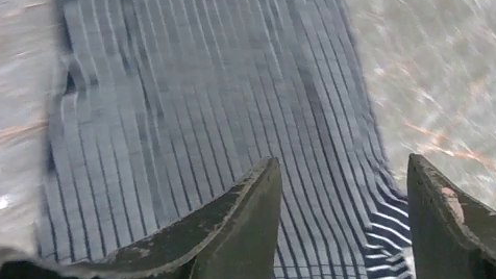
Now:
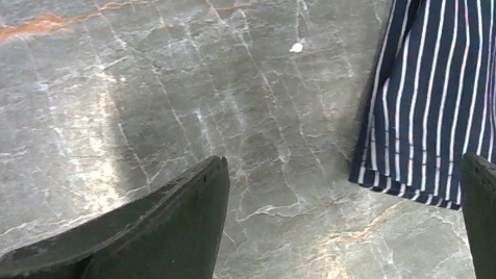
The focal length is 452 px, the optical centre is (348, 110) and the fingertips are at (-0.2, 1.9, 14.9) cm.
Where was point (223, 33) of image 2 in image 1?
out of view
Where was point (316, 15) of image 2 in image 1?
[8, 173]
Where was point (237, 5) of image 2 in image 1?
out of view
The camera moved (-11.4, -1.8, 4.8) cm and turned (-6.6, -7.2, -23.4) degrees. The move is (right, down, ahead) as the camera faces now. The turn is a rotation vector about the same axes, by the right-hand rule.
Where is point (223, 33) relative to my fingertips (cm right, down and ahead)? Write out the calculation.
In image 1: out of view, so can't triangulate
Depth ≈ 16.8 cm
Right of the camera = (x - centre x) · depth / focal length = (223 - 348) · 16.8 / 452 = -4.6 cm
Down from the camera = (y - centre y) · depth / focal length = (33 - 110) · 16.8 / 452 = -2.9 cm
Offset = (right, down, depth) - fingertips = (-4.6, -2.9, 16.8) - (-0.2, 1.9, 14.9) = (-4.4, -4.8, 1.9) cm
If I closed now, would that point be between the fingertips? no
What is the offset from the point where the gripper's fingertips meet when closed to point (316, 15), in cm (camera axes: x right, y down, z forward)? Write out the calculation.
In image 1: (8, 173)
Lens distortion: small
With the camera's turn undone = (8, 173) rotated by (6.6, 7.2, 23.4) degrees = (99, 0)
Shift in x = 99 - 316 = -217 px
Pixels from centre = 99 - 348 = -249 px
Depth = (focal length · move right - pixels from centre · move ahead) / shift = (452 · (-11.4) - (-249) · 4.8) / (-217) = (-5152.8 - (-1195.2)) / (-217) = -3957.6 / (-217) = 18.2 cm
Right of the camera = (x - centre x) · depth / focal length = (316 - 348) · 18.2 / 452 = -1.3 cm
Down from the camera = (y - centre y) · depth / focal length = (15 - 110) · 18.2 / 452 = -3.8 cm
Offset = (right, down, depth) - fingertips = (-1.3, -3.8, 18.2) - (-0.2, 1.9, 14.9) = (-1.1, -5.7, 3.3) cm
If I closed now, would that point be between the fingertips? no
